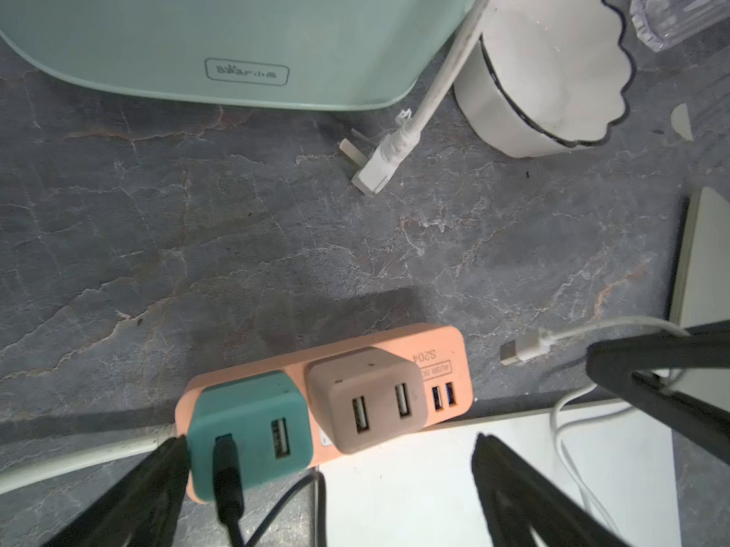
pointing line of jaws within 0.45 inches of the teal charger seen at (254,409)
[1] Yes
[2] No
2
